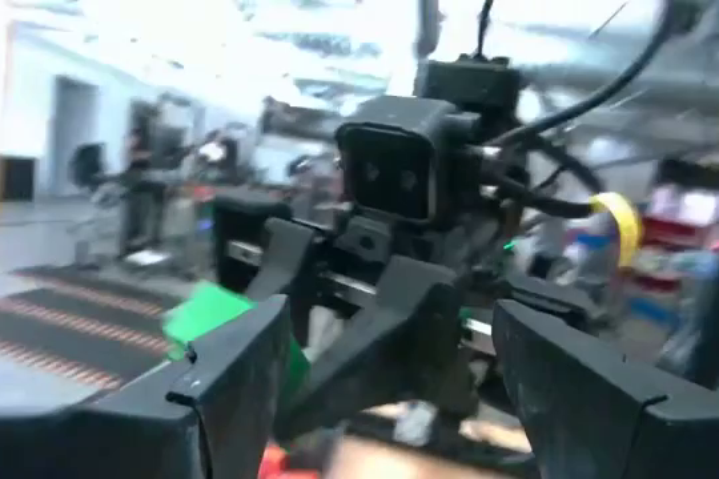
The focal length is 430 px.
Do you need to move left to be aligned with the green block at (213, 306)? Yep
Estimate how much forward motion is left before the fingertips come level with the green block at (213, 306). 21 millimeters along the approach axis.
